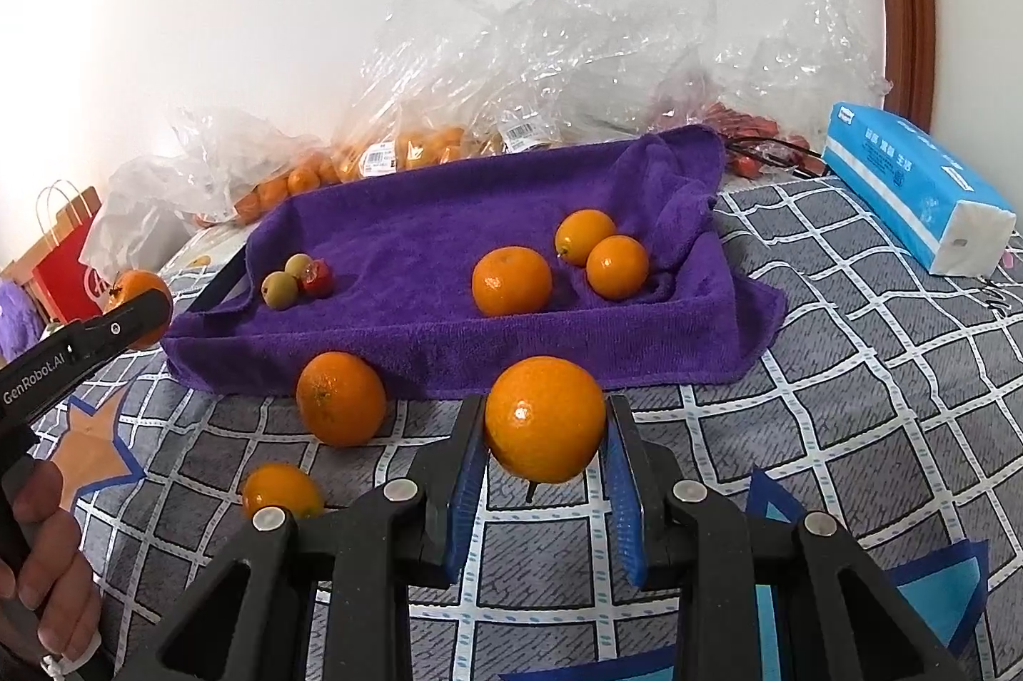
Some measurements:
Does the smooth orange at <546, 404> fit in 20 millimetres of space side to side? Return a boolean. False
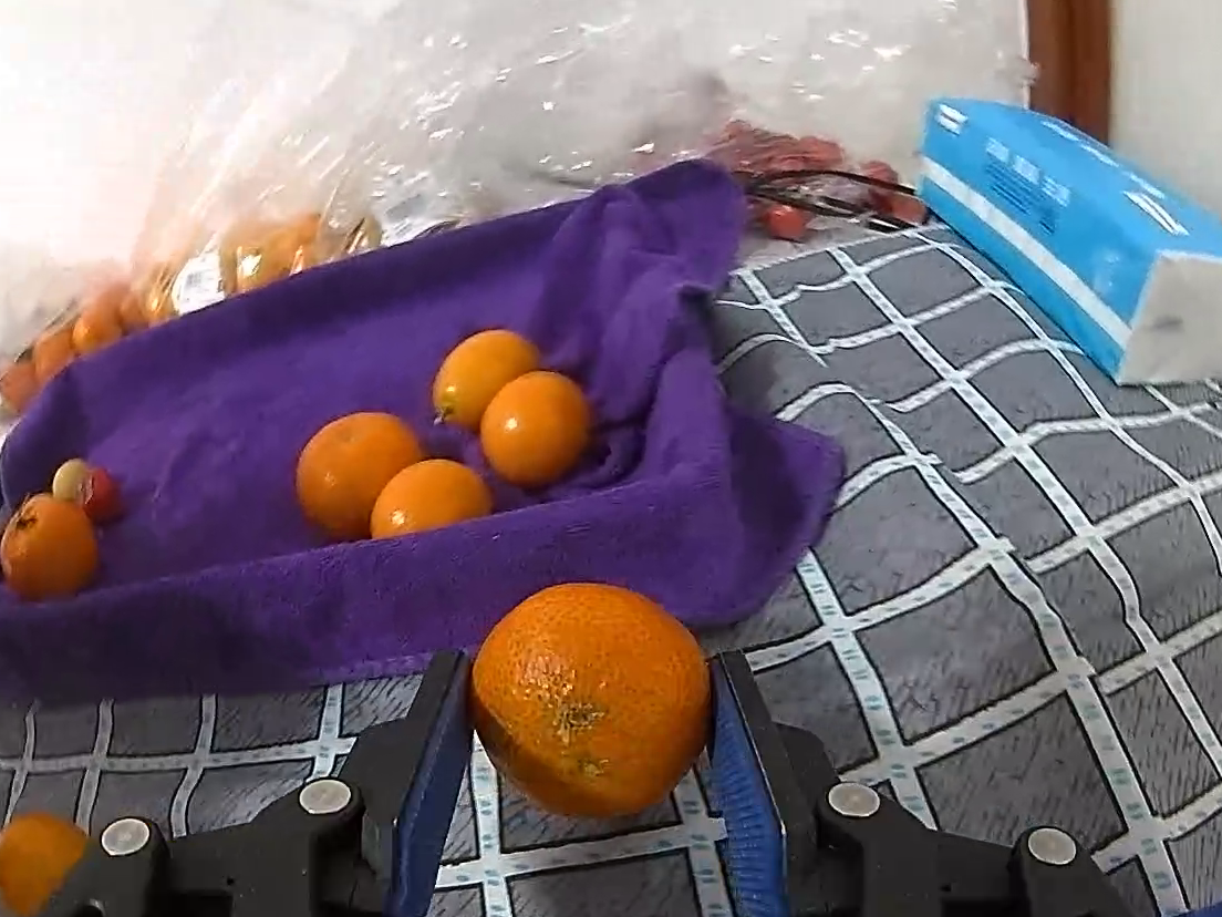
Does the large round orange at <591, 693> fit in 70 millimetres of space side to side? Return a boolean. True
